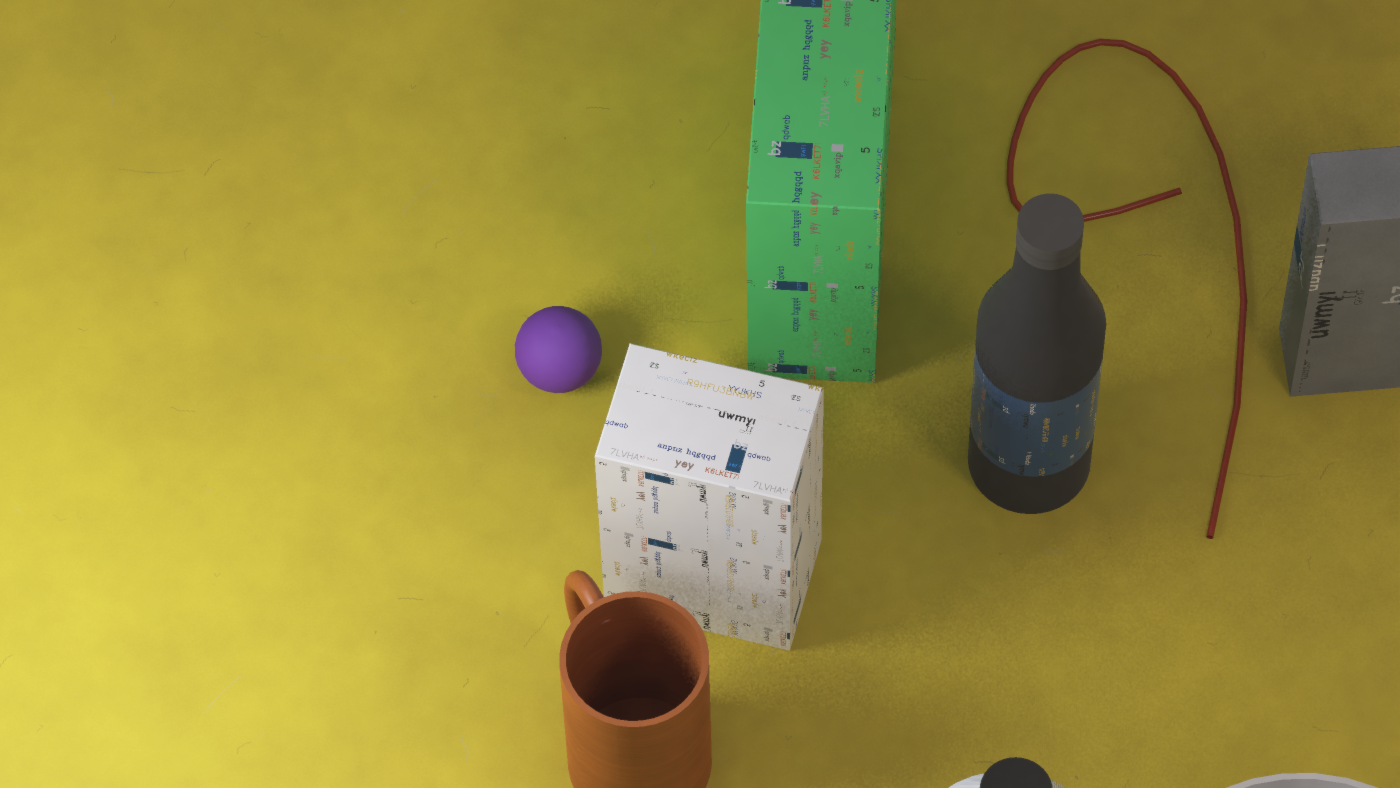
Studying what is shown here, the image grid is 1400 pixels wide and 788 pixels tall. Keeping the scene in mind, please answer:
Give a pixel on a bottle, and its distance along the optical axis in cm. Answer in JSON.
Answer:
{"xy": [1037, 367], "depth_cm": 244.5}

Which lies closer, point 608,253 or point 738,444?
point 738,444

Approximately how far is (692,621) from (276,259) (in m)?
0.349

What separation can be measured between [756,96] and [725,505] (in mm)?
202

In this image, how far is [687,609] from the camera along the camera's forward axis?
2528mm

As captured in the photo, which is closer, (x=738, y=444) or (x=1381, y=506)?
(x=738, y=444)

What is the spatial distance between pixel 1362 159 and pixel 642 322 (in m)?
0.379

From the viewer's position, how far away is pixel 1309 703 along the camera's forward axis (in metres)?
2.522

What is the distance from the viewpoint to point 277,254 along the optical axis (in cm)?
264.5

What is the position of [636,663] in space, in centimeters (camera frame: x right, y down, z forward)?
(-3.0, 12.6, 249.0)

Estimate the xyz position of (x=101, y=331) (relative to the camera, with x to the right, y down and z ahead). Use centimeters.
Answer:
(-29.6, -3.1, 262.6)

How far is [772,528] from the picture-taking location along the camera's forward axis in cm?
242.8

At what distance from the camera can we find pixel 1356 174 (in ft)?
8.076

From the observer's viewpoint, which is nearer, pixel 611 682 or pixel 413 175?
pixel 611 682

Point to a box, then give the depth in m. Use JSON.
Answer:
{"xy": [818, 187], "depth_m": 2.462}

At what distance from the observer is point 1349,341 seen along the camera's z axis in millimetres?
2554

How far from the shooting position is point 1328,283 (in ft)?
8.204

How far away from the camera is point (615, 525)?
246.8 centimetres

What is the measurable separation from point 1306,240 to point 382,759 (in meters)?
0.501
